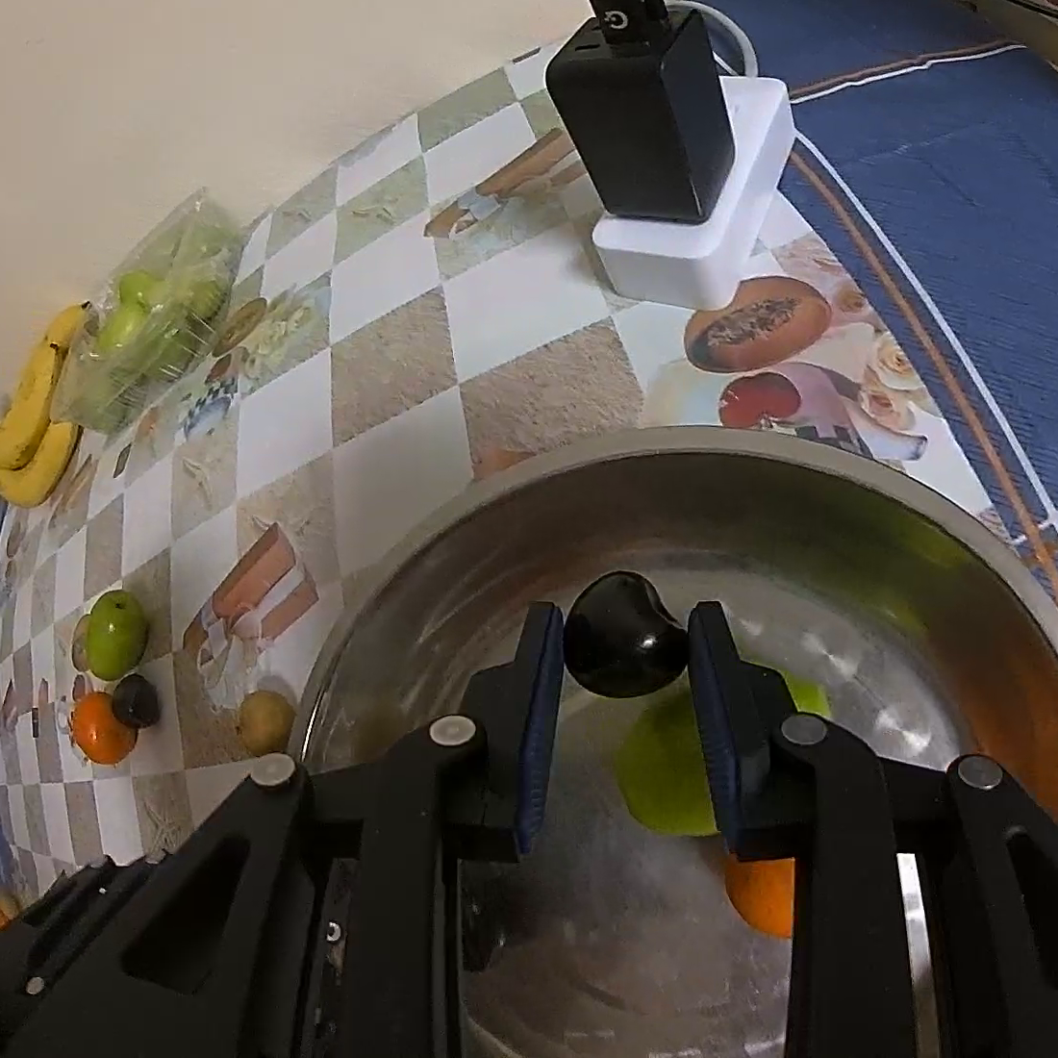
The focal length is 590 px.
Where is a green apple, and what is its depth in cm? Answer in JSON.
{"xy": [666, 759], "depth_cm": 12.1}
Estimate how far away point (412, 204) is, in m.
0.286
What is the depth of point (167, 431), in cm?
29.0
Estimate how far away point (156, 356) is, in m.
0.289
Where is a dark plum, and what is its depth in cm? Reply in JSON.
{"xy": [626, 644], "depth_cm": 11.5}
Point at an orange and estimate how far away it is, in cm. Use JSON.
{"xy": [767, 894], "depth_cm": 10.5}
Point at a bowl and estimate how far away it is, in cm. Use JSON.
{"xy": [449, 519], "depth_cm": 16.4}
